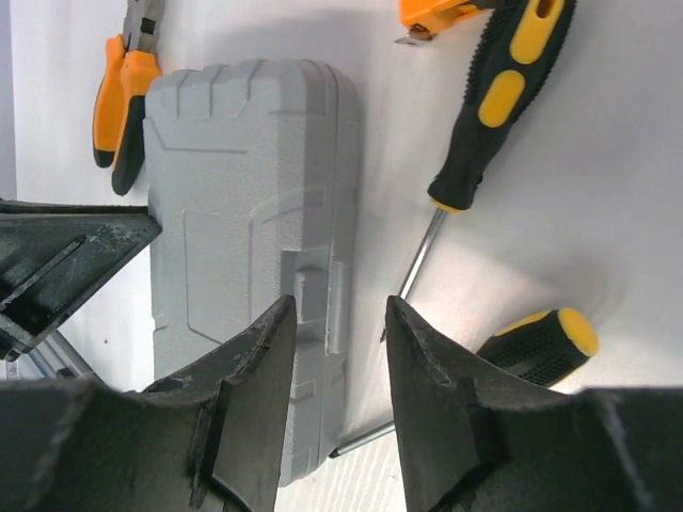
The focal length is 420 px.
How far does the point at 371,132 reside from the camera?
0.19 m

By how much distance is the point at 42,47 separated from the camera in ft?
1.30

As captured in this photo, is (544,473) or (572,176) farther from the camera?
(572,176)

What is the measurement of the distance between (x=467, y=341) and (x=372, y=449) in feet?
0.29

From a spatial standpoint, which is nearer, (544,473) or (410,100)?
(544,473)

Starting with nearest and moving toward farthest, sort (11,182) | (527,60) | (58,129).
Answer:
(527,60)
(58,129)
(11,182)

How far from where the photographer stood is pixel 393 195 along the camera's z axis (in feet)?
0.62

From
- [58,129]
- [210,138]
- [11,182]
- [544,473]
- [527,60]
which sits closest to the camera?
[544,473]

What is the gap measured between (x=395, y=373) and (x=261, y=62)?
132mm

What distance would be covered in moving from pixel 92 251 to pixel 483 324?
0.19 metres

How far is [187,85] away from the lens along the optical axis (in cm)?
19.2

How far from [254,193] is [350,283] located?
66 millimetres

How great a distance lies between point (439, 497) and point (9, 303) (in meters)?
0.21

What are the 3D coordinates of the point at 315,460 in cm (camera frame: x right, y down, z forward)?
(-1.5, 10.2, 20.6)

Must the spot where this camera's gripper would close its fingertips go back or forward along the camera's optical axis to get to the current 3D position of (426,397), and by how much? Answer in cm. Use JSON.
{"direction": "back", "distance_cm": 7.1}

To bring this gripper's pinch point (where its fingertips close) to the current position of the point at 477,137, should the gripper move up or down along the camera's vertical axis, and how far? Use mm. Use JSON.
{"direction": "up", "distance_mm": 59}

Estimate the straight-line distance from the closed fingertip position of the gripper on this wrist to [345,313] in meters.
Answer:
0.06

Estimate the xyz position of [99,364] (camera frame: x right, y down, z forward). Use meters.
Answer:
(-0.248, 0.110, 0.418)

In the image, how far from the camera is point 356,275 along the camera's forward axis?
0.21 metres

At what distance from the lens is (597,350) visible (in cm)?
13.6

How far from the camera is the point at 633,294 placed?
0.461ft

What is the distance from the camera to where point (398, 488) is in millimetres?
212

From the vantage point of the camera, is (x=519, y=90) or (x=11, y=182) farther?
(x=11, y=182)

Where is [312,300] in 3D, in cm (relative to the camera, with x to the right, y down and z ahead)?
(-1.5, 2.0, 18.6)

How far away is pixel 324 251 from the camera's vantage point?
18.4cm

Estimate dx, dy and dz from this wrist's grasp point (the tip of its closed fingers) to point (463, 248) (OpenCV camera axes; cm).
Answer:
(5.1, -2.0, 2.4)

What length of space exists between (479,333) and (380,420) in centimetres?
7.5
